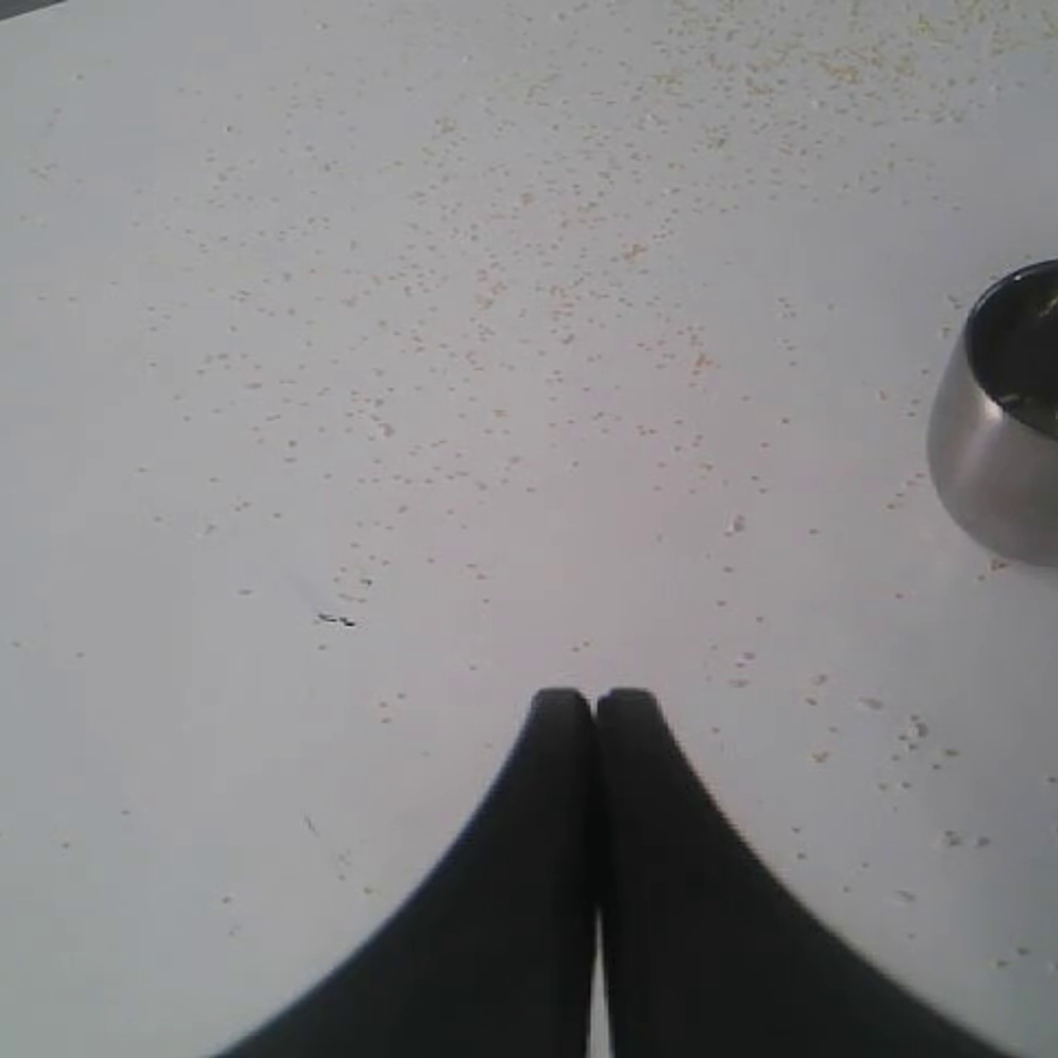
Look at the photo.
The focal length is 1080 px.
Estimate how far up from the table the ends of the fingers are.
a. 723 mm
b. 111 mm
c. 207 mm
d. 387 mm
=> c
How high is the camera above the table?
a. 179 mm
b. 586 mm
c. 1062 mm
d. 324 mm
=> d
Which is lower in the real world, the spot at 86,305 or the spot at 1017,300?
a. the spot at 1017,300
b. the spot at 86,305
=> b
